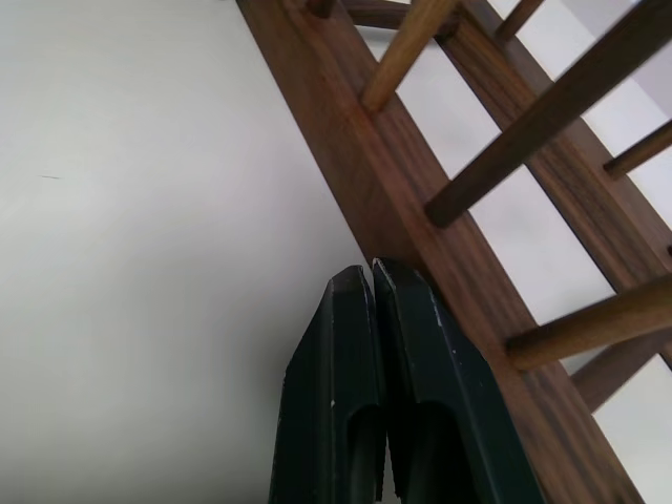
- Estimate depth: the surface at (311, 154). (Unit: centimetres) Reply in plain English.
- From the lens, the surface at (311, 154) is about 12.6 centimetres away.
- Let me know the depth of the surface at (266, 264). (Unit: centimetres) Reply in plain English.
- The surface at (266, 264) has a depth from the camera of 10.0 centimetres.
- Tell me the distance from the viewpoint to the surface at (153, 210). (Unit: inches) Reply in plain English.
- In this image, the depth of the surface at (153, 210) is roughly 3.8 inches.
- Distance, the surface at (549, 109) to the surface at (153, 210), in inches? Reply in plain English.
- The distance of the surface at (549, 109) from the surface at (153, 210) is about 3.3 inches.
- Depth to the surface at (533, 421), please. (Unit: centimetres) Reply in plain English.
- The camera sees the surface at (533, 421) at a depth of 8.6 centimetres.
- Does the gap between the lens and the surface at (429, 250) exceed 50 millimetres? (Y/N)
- Y
